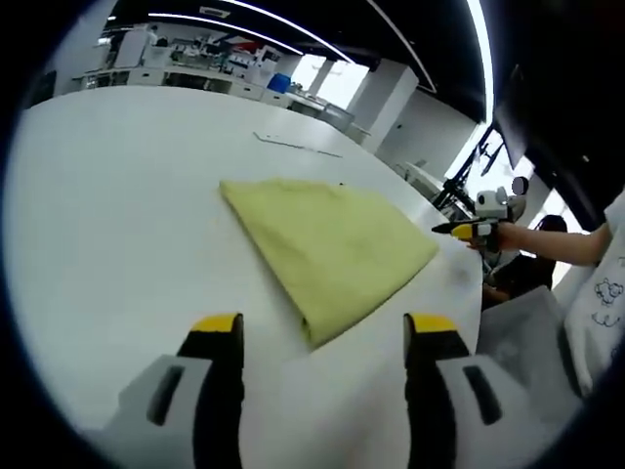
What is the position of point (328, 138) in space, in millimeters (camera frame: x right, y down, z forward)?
(30, -366, 762)

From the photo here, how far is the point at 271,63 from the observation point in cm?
173.5

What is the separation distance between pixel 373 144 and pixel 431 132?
1559 mm

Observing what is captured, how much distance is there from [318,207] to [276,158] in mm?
153

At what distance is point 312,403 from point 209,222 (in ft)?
0.58

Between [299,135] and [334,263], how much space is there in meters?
0.50

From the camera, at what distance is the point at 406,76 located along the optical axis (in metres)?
3.17

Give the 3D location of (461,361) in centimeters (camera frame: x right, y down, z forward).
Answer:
(5.6, 5.2, 5.5)

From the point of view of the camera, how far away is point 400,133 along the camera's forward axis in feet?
14.69

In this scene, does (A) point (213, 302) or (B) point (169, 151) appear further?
(B) point (169, 151)

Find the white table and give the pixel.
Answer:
[106,205]

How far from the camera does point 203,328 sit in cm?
8.0

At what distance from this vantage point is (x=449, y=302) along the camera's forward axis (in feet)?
0.91

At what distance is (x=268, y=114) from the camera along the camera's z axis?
66.2 cm

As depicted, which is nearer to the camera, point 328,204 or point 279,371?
point 279,371

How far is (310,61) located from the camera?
5.20 meters

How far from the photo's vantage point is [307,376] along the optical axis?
0.12m

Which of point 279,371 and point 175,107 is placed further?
point 175,107
